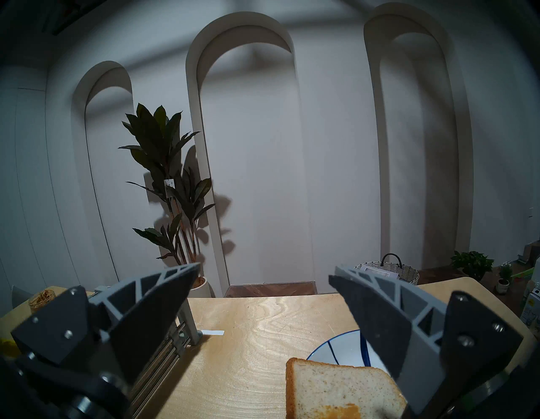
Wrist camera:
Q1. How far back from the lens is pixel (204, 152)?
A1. I'd estimate 1.6 m.

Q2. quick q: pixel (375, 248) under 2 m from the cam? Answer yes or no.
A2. Yes

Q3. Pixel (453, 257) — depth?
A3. The camera is 1.3 m from pixel (453, 257).

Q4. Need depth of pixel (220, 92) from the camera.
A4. I'd estimate 1.6 m.

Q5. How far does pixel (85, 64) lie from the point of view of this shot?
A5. 1.4 m, roughly.

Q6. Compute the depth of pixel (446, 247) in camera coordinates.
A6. The depth is 1.6 m.

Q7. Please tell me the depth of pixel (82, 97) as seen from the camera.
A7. Somewhere near 1.6 m.

